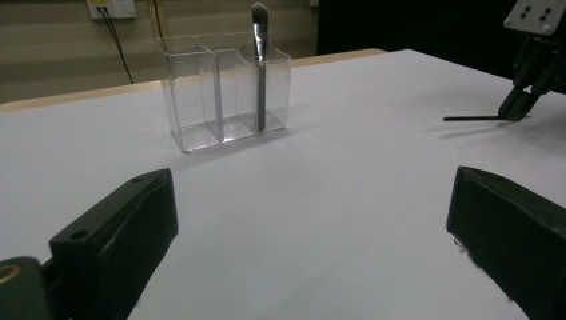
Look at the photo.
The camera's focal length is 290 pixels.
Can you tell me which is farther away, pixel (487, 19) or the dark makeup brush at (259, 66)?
Pixel (487, 19)

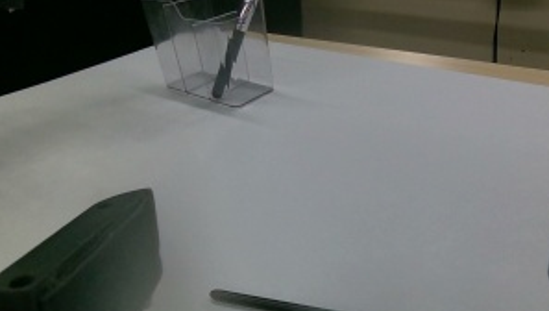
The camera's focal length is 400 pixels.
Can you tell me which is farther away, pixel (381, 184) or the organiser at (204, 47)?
The organiser at (204, 47)

